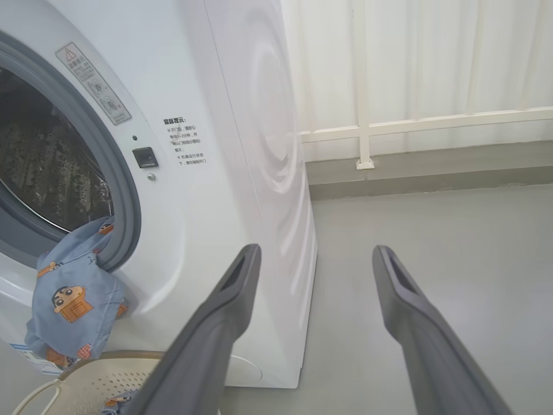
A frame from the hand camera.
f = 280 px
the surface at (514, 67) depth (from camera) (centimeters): 94.8
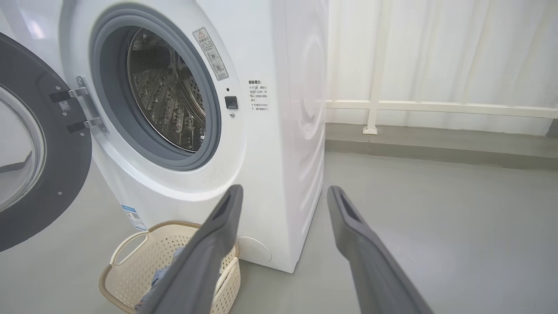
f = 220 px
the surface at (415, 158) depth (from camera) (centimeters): 105.6
